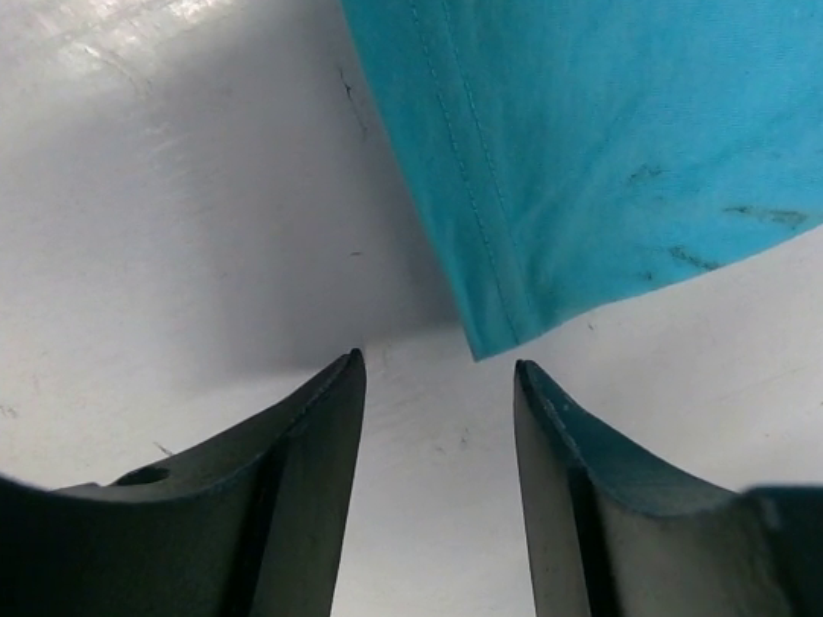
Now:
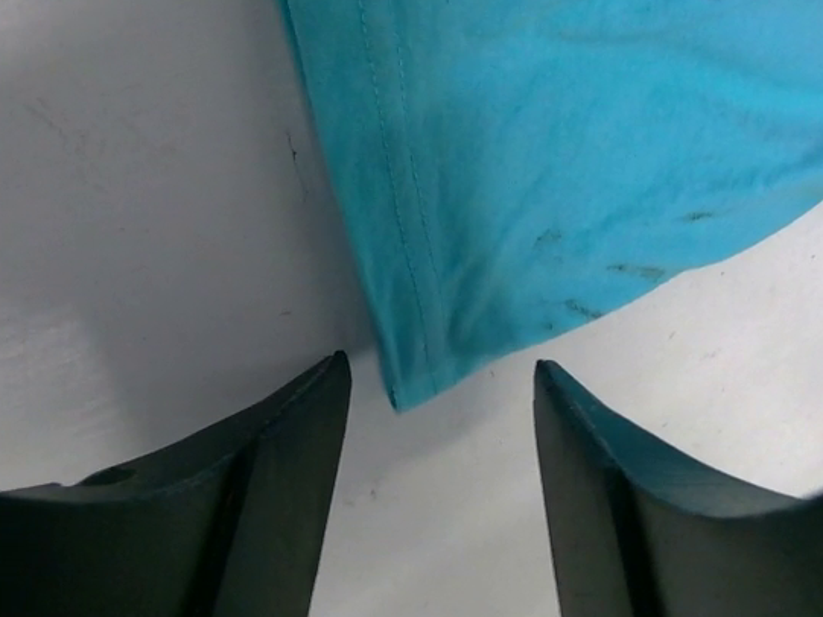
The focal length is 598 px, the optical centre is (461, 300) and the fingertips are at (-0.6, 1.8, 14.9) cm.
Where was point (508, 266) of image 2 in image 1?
[595, 207]
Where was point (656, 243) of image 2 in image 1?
[793, 180]
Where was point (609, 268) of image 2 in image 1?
[727, 210]
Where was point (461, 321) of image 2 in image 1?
[540, 267]
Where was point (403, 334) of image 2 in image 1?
[472, 279]
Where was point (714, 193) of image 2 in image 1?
out of view
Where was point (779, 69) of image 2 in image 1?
out of view
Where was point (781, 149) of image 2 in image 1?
out of view
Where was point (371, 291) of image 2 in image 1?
[431, 231]
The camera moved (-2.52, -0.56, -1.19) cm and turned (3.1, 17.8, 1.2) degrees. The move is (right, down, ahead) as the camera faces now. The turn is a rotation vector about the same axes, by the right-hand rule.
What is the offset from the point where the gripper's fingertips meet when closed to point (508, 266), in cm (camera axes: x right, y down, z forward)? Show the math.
In image 1: (595, 207)
Lens distortion: small
Corrected for the turn = (595, 207) rotated by (-3.1, -17.8, -1.2) degrees = (405, 241)
Disparity in x = 405 - 508 = -103 px
Pixels from centre = 405 - 461 = -56 px
Depth = (focal length × move right - pixels from centre × move ahead) / disparity = (598 × (-2.52) - (-56) × (-1.19)) / (-103) = (-1506.96 - 66.64) / (-103) = -1573.6 / (-103) = 15.3 cm
Right of the camera = (x - centre x) × depth / focal length = (508 - 461) × 15.3 / 598 = 1.2 cm
Down from the camera = (y - centre y) × depth / focal length = (266 - 300) × 15.3 / 598 = -0.9 cm
Offset = (right, down, depth) - fingertips = (1.2, -0.9, 15.3) - (-0.6, 1.8, 14.9) = (1.8, -2.7, 0.4) cm
Between the fingers? no
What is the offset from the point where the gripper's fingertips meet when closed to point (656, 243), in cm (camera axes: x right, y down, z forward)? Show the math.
In image 1: (793, 180)
Lens distortion: small
Corrected for the turn = (793, 180) rotated by (-3.1, -17.8, -1.2) degrees = (576, 220)
Disparity in x = 576 - 656 = -80 px
Pixels from centre = 576 - 461 = 115 px
Depth = (focal length × move right - pixels from centre × move ahead) / disparity = (598 × (-2.52) - 115 × (-1.19)) / (-80) = (-1506.96 - (-136.85)) / (-80) = -1370.11 / (-80) = 17.1 cm
Right of the camera = (x - centre x) × depth / focal length = (656 - 461) × 17.1 / 598 = 5.6 cm
Down from the camera = (y - centre y) × depth / focal length = (243 - 300) × 17.1 / 598 = -1.6 cm
Offset = (right, down, depth) - fingertips = (5.6, -1.6, 17.1) - (-0.6, 1.8, 14.9) = (6.2, -3.4, 2.2) cm
Between the fingers? no
